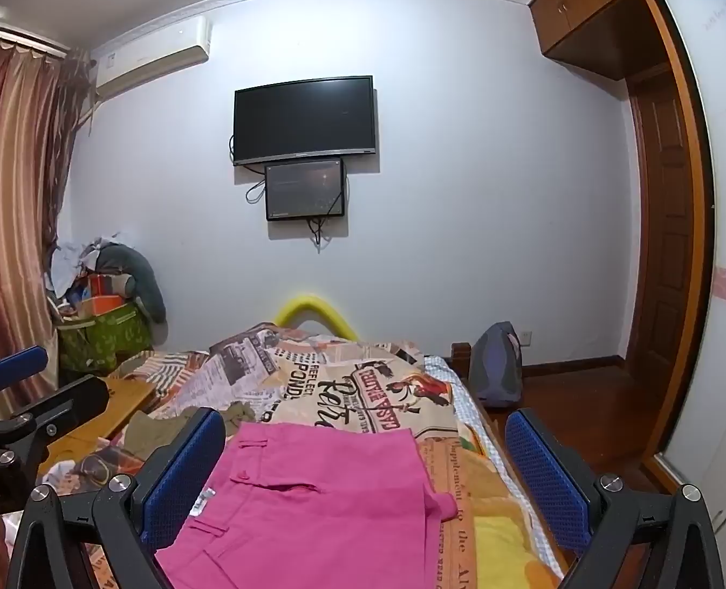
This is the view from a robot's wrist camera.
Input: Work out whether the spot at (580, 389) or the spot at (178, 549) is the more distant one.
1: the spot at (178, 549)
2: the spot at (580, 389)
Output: 2
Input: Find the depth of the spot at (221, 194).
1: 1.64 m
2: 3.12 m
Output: 1
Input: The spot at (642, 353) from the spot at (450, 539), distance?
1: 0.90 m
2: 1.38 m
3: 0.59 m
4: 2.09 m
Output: 4
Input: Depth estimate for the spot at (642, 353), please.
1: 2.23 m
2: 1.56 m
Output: 2
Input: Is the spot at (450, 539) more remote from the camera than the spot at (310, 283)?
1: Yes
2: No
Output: 2
